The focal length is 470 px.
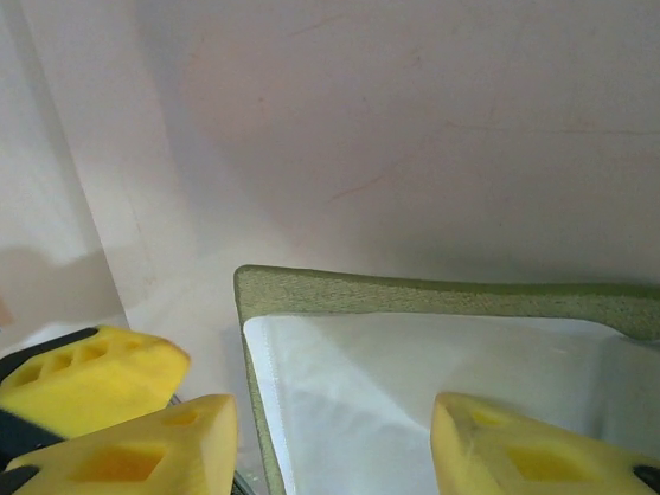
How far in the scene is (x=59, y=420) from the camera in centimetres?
16.6

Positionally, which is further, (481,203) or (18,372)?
(18,372)

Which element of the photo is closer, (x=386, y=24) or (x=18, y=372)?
(x=386, y=24)

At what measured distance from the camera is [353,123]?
12.5 cm

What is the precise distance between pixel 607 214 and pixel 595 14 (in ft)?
0.106

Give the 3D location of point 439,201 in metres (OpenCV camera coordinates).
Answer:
(0.026, -0.011, 0.110)

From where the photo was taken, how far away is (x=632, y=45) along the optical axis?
6.9cm

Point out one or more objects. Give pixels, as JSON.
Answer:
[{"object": "card holder", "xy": [427, 291]}]

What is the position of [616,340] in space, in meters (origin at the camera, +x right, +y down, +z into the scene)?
(0.051, 0.016, 0.082)

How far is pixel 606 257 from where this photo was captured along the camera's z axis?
8.3cm

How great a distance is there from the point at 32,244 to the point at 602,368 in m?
0.597

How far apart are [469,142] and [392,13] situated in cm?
3.4

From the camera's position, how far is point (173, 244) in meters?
0.301

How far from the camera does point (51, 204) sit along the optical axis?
537 mm

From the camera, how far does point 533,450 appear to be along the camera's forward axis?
2.81 inches

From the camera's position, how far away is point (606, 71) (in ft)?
0.240

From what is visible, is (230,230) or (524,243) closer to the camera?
(524,243)
